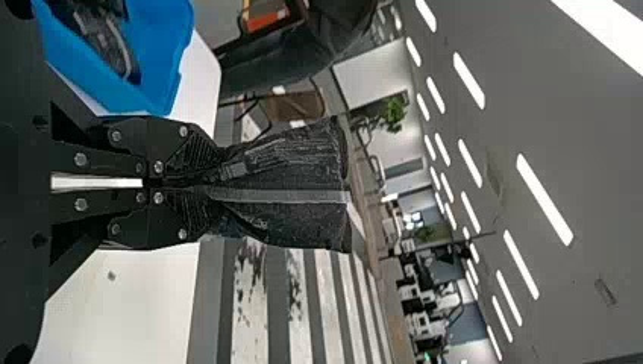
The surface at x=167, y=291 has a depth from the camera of 17.6in.
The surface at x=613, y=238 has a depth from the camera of 114.4in.
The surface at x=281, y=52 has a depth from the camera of 66.3in.
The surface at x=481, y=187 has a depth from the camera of 275.1in.
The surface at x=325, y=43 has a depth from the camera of 63.6in.
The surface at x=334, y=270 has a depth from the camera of 153.5in.
